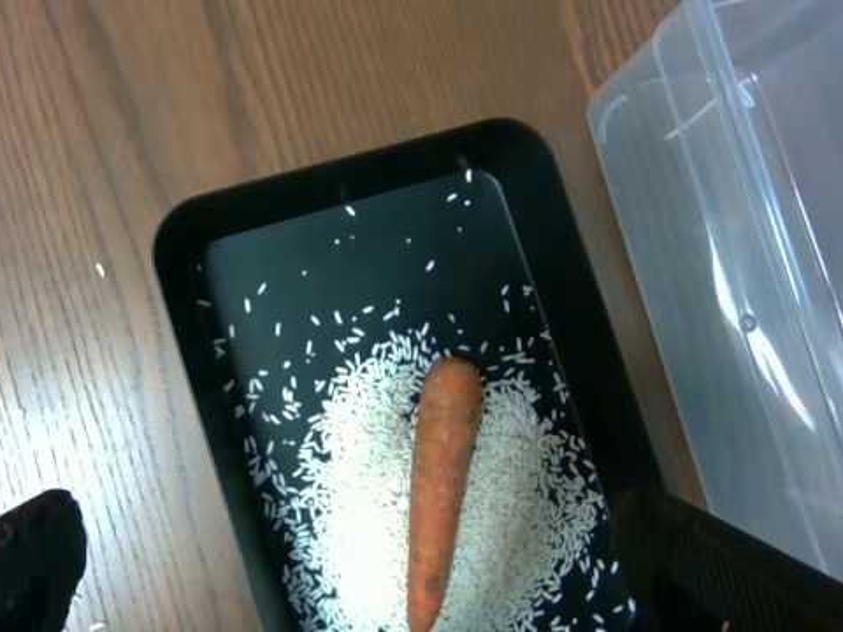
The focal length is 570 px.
Since the black tray at (267,229) won't move, the carrot must go to the left in the image to meet it.
Toward the black tray at (267,229), the carrot must move in the image in this vertical direction: up.
